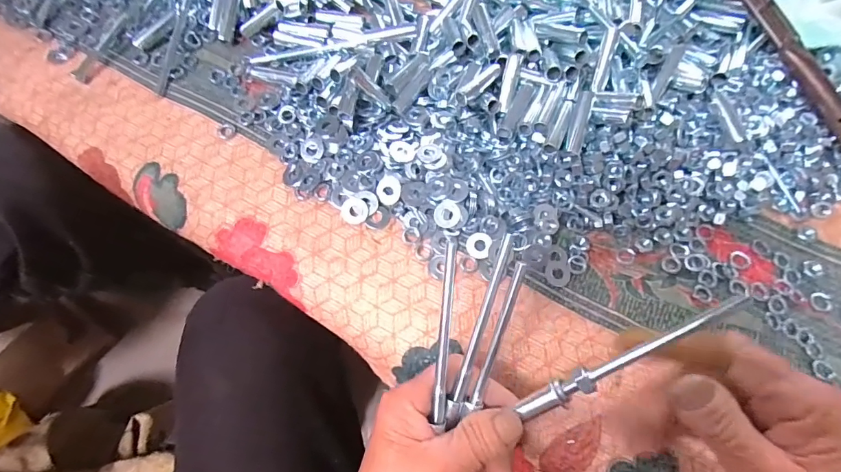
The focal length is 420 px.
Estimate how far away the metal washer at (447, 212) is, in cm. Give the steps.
Endpoints: (448, 199), (448, 228)
Real size ~ 2.1 cm
Size in the image = 228 - 199 = 29 px
Depth = focal length * real size / size in the image = 420 * 2.1 / 29 = 30.4 cm
